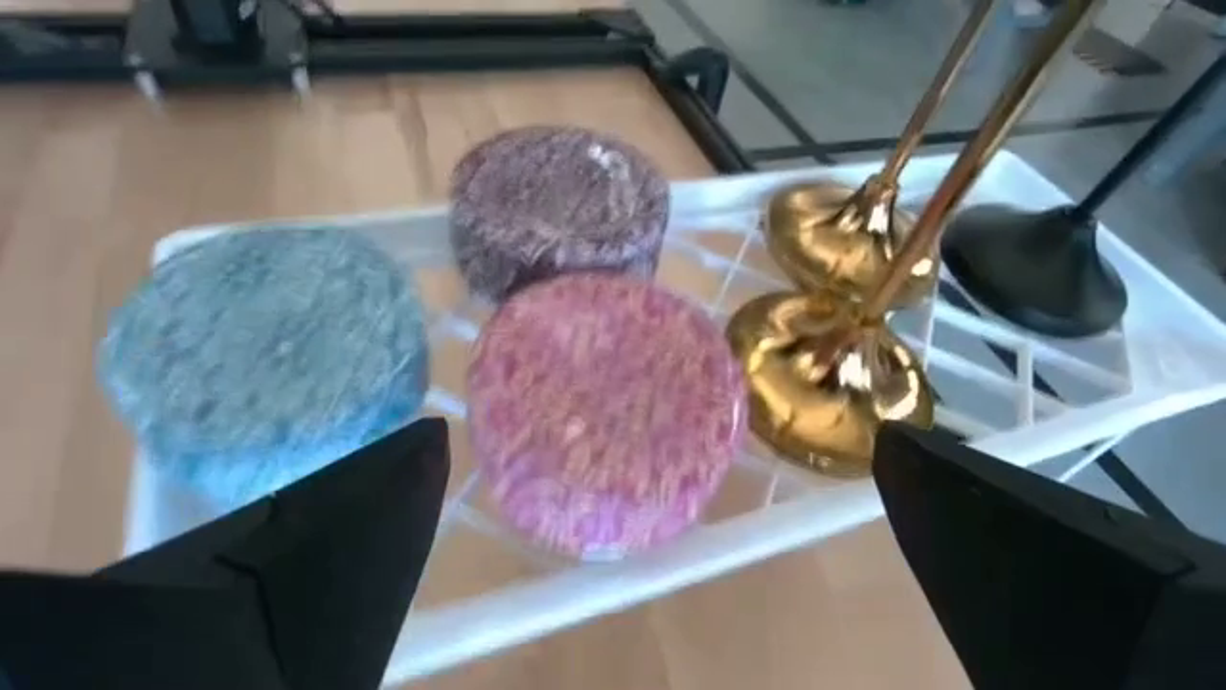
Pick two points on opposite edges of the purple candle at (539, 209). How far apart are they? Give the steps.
Real size: about 5.9 cm
Endpoints: (452, 224), (667, 188)
Apparent size = sqrt((667 - 452)^2 + (224 - 188)^2) = 218 px
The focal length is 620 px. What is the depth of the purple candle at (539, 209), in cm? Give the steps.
Distance from the camera = focal length * real size / apparent size = 620 * 5.9 / 218 = 16.8 cm
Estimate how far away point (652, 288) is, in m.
0.147
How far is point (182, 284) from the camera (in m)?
0.129
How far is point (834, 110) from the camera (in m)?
2.449
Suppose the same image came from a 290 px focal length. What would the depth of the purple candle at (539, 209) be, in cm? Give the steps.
Distance from the camera = focal length * real size / apparent size = 290 * 5.9 / 218 = 7.8 cm
